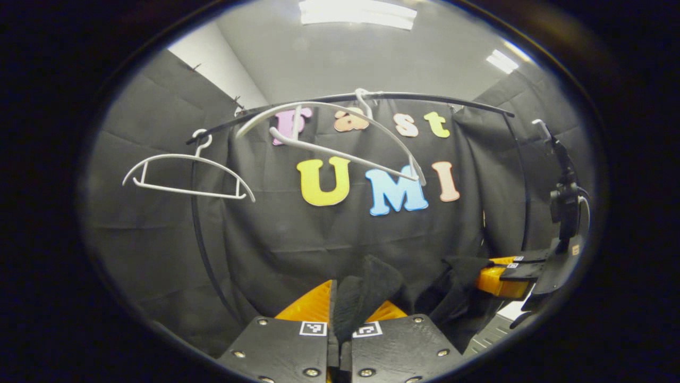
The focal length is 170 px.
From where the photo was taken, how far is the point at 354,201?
93.1 centimetres

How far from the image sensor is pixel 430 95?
11.75 inches

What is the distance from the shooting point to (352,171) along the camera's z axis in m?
0.99

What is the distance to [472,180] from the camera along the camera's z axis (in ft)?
2.75

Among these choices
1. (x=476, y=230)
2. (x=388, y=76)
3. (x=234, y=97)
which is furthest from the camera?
(x=388, y=76)

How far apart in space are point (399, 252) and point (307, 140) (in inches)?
37.87

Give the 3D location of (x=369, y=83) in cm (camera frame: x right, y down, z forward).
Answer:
(47.4, -196.4, 210.3)

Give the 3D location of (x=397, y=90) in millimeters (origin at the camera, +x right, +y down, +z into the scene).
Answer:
(950, -1920, 2190)

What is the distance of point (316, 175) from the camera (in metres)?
0.99

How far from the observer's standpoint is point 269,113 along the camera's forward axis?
175 millimetres

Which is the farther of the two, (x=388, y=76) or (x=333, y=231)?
(x=388, y=76)

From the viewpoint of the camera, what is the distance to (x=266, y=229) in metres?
0.86

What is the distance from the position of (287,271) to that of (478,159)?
1.41m

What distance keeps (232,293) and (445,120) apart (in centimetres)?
199.1

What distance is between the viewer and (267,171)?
101.5 centimetres

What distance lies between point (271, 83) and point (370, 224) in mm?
2658

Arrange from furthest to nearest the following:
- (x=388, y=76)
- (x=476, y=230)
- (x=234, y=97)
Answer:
1. (x=388, y=76)
2. (x=234, y=97)
3. (x=476, y=230)

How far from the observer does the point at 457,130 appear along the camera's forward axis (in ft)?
3.07

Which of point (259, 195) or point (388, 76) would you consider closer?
point (259, 195)

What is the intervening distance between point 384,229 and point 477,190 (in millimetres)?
692

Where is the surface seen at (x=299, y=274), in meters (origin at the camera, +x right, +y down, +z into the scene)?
(-0.208, 0.475, 0.780)

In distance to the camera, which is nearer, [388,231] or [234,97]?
[388,231]

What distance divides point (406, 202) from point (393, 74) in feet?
7.61
